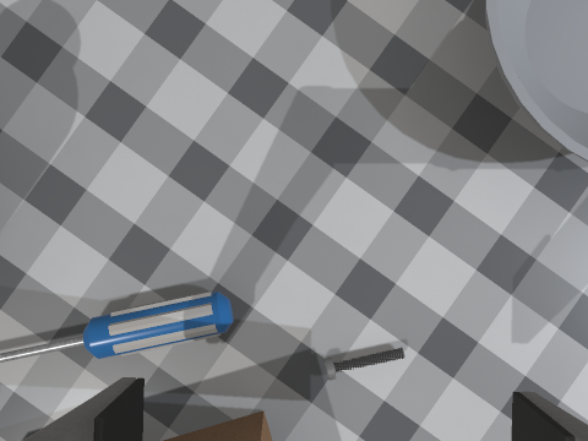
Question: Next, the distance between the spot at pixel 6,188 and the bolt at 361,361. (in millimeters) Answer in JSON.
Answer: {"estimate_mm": 138}

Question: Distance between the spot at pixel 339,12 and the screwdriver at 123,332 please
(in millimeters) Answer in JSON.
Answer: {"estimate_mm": 132}

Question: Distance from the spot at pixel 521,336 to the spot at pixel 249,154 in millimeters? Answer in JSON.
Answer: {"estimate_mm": 116}

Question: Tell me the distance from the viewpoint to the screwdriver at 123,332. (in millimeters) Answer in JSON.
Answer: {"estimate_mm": 170}

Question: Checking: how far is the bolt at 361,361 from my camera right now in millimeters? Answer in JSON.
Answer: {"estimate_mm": 181}

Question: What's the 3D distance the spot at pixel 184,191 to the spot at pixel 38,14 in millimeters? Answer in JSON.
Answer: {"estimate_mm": 81}

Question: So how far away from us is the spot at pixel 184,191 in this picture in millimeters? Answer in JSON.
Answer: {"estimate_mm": 185}

